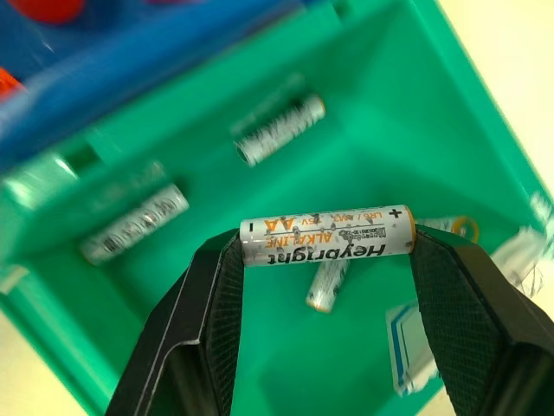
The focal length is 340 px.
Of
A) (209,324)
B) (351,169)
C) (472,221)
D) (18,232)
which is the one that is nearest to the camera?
(209,324)

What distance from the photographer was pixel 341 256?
3.83 inches

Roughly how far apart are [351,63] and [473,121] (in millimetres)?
52

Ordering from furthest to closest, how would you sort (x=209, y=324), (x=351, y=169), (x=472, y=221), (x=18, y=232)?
(x=351, y=169)
(x=472, y=221)
(x=18, y=232)
(x=209, y=324)

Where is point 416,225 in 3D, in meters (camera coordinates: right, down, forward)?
(0.042, 0.005, 0.099)

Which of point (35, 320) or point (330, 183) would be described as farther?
point (330, 183)

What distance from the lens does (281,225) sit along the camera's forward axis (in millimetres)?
97

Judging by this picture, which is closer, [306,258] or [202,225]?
[306,258]

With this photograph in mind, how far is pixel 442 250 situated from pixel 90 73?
0.11 meters

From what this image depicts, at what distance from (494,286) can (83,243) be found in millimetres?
140

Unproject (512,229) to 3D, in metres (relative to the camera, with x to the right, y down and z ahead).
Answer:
(0.090, 0.008, 0.127)

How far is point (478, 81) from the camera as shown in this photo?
11.5 centimetres

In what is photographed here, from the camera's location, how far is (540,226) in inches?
4.66

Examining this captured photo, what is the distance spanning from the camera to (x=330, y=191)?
0.19 metres

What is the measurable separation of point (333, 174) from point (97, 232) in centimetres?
11.9

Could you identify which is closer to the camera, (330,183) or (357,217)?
(357,217)

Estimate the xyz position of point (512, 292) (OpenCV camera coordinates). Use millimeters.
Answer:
(45, 16, 64)

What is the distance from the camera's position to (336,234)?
0.314 ft

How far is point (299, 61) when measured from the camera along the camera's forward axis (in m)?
0.11

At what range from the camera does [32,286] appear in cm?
10.3

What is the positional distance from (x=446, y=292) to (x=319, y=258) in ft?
0.11

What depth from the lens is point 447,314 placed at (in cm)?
7.3

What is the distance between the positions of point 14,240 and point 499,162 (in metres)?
0.15
